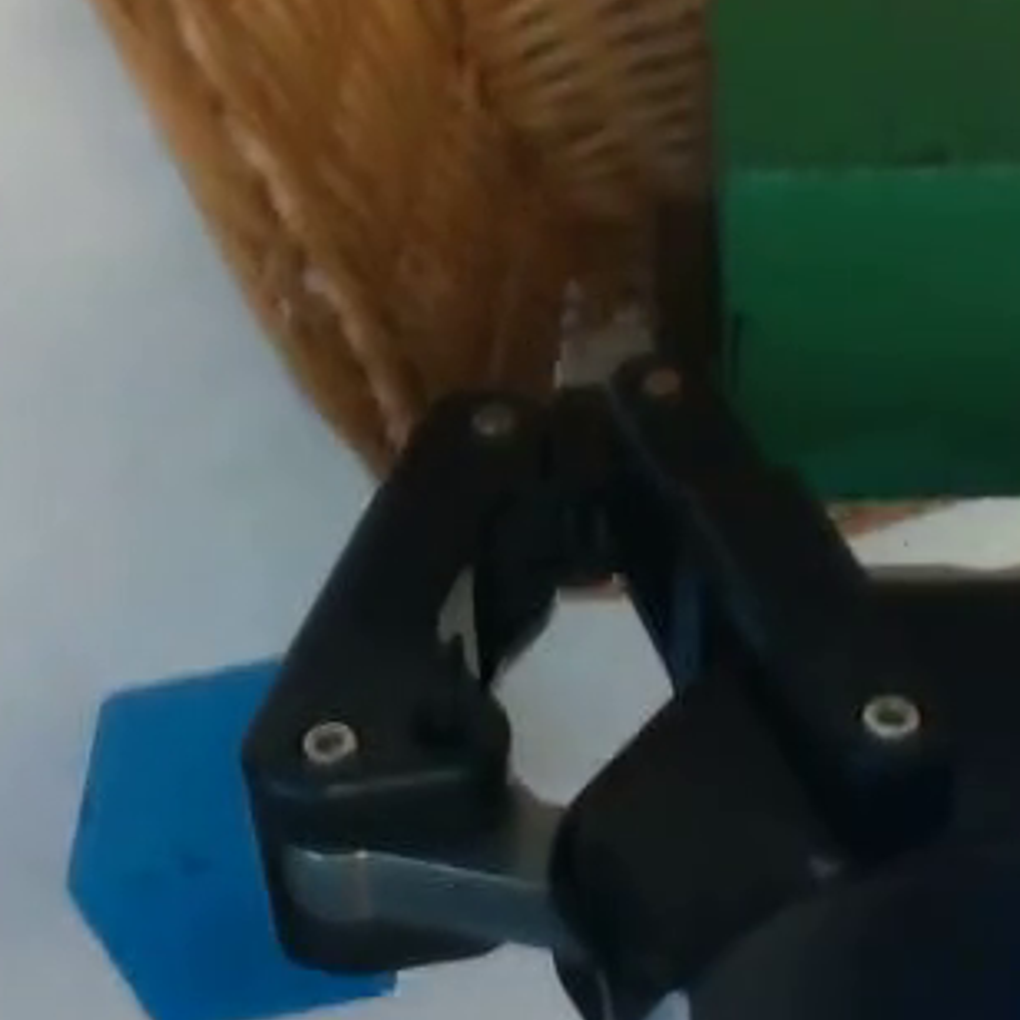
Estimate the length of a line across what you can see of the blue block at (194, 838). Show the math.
Real size ≈ 7.0 cm
Opposite edges: (138, 690), (263, 1018)
Size in pixels = sqrt((263 - 138)^2 + (1018 - 690)^2) = 351 px
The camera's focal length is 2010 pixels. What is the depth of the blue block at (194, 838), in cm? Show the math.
Distance from the camera = focal length * real size / size in pixels = 2010 * 7.0 / 351 = 40.1 cm
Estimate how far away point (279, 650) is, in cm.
40.4
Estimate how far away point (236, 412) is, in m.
0.37
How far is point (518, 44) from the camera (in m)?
0.30
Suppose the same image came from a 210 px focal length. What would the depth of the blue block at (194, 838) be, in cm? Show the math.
Distance from the camera = focal length * real size / size in pixels = 210 * 7.0 / 351 = 4.2 cm
